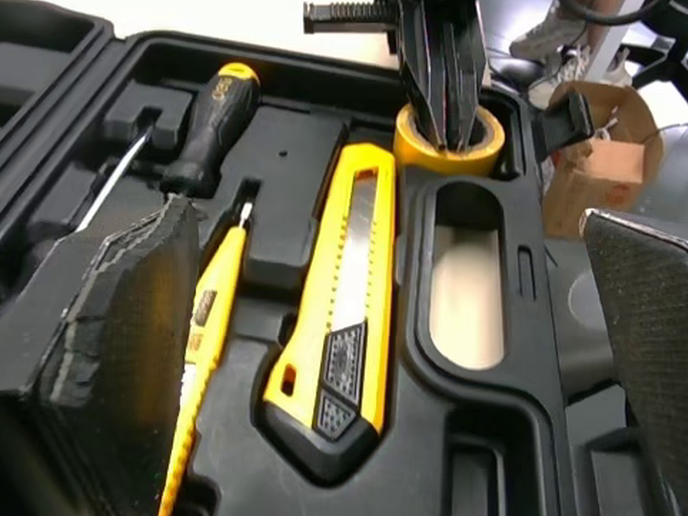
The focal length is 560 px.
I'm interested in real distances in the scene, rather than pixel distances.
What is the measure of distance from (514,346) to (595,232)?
0.085 m

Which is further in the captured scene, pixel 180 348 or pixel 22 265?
pixel 22 265

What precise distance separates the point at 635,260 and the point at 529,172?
15.7 cm

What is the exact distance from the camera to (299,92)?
274mm

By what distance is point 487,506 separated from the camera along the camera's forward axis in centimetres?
16.1

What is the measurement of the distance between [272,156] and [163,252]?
160 millimetres

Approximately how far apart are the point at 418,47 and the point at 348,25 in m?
0.057

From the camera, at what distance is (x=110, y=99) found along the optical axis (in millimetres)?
240

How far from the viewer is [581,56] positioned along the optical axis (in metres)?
1.459

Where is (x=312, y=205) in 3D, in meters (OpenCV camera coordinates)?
(-0.012, -0.021, 0.216)

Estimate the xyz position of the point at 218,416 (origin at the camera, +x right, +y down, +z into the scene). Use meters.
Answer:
(-0.036, 0.045, 0.159)

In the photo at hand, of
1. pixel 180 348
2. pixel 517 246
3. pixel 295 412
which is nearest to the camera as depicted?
pixel 180 348

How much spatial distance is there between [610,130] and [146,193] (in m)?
1.393

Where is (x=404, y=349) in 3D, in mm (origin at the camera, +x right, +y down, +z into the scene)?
(19, 28, 175)

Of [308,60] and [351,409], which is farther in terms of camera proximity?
[308,60]

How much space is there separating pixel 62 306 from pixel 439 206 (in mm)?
181

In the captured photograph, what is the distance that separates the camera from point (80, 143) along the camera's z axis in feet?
0.726

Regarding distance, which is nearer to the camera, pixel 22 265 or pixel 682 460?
pixel 682 460

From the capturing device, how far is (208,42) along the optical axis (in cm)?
26.9

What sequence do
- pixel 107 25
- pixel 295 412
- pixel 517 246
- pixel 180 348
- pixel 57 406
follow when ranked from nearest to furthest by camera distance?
pixel 57 406 → pixel 180 348 → pixel 295 412 → pixel 517 246 → pixel 107 25

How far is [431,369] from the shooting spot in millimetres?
168

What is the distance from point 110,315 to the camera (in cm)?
6.2

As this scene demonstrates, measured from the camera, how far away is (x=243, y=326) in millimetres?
186
